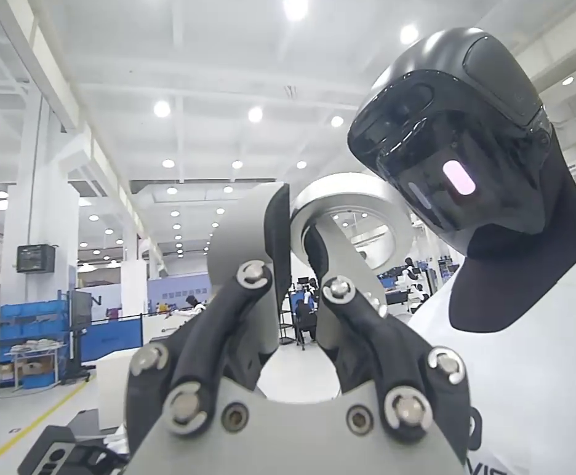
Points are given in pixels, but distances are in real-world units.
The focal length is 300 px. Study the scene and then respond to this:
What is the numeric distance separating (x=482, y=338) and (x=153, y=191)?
8.80 metres

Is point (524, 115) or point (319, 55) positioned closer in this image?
point (524, 115)

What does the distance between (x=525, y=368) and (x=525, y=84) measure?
9.37 inches

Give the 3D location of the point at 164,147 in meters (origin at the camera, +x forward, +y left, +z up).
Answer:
(6.924, 2.972, 2.137)

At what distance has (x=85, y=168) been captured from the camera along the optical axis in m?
6.43

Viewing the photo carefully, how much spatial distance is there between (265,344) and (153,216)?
29.741 ft

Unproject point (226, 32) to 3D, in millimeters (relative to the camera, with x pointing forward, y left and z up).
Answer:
(4310, 965, 3188)

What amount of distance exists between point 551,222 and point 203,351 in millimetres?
332

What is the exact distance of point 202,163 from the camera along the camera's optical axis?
298.76 inches

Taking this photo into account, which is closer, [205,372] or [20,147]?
[205,372]

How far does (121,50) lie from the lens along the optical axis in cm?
446.2

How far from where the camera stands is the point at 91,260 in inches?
296.67

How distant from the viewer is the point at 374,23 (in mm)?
4291

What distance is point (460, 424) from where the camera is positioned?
0.216 feet

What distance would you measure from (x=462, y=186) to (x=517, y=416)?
190 mm

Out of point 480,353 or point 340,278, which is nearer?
point 340,278

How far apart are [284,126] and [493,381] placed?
272.12 inches

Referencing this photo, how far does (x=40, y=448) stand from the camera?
34.5 cm

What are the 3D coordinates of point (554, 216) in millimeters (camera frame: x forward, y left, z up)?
(261, -253, 19)

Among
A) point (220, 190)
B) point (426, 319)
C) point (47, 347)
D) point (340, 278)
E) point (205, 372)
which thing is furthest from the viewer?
point (220, 190)

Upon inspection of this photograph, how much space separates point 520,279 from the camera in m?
0.26

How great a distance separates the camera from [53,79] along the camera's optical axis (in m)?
4.46

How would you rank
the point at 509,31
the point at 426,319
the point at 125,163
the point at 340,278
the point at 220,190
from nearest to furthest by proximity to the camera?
the point at 340,278, the point at 426,319, the point at 509,31, the point at 125,163, the point at 220,190
